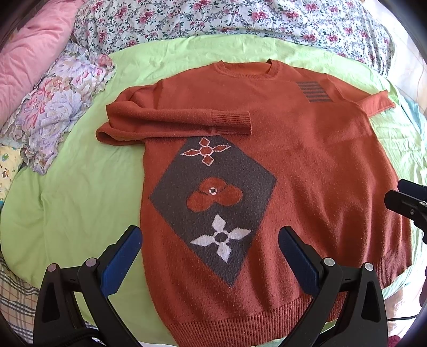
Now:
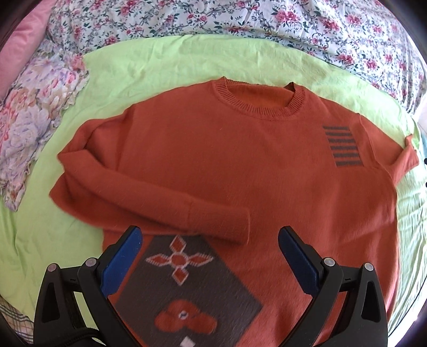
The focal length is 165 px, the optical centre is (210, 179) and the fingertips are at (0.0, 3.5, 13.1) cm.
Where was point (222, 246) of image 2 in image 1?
[236, 138]
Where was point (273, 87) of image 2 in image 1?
[256, 63]
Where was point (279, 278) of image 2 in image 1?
[282, 158]
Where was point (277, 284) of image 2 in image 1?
[282, 162]
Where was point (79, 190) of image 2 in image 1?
[125, 124]
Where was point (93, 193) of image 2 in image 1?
[140, 119]
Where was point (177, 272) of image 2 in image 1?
[206, 158]
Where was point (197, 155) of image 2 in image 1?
[210, 98]
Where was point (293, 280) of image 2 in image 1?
[295, 161]
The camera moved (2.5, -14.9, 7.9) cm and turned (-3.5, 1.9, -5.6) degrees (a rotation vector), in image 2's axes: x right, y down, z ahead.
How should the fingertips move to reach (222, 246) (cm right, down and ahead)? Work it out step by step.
In image 1: (236, 138)
Lens distortion: small
Without the rotation = (236, 138) rotated by (3.5, -1.9, 5.6) degrees = (235, 130)
Shift in y = 130 - 246 = -116 px
Pixels from centre = 130 - 179 = -49 px
Depth = (focal length * move down - pixels from centre * move ahead) / shift = (165 * (-14.9) - (-49) * 7.9) / (-116) = (-2458.5 - (-387.1)) / (-116) = -2071.4 / (-116) = 17.9 cm
Right of the camera: about 1.4 cm
Down from the camera: about 7.7 cm
From the fingertips = (right, down, depth) - fingertips = (1.4, 7.7, 17.9) - (0.0, 3.5, 13.1) = (1.4, 4.2, 4.8) cm
Is that point where the fingertips would close? no
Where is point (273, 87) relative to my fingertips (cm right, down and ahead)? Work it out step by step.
In image 1: (256, 63)
Lens distortion: too large to triangulate
Depth by eye: about 25.5 cm
Right of the camera: about 11.6 cm
Down from the camera: about -16.8 cm
From the fingertips = (right, down, depth) - fingertips = (11.6, -16.8, 25.5) - (0.0, 3.5, 13.1) = (11.6, -20.3, 12.4) cm
Is that point where the fingertips would close? no
